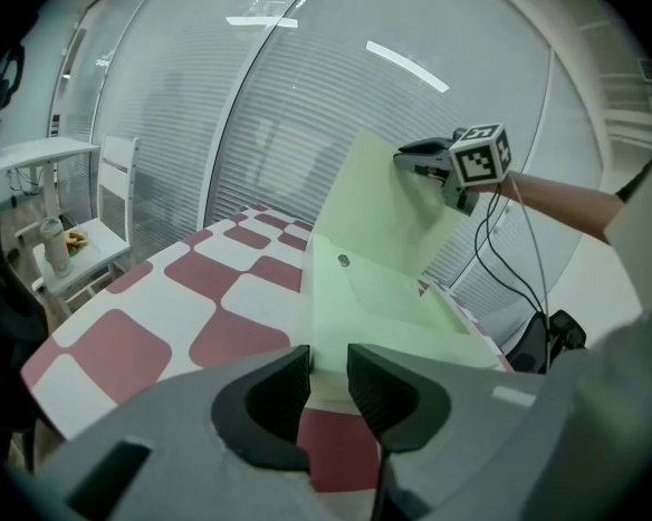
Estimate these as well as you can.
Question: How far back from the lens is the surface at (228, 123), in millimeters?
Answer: 426 millimeters

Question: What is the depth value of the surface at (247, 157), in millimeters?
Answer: 494 millimeters

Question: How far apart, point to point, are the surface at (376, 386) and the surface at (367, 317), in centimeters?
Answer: 8.4 centimeters

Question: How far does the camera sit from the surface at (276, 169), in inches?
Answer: 20.2 inches

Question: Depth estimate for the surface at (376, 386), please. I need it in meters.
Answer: 0.076 meters

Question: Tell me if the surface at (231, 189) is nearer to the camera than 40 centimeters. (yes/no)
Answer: No

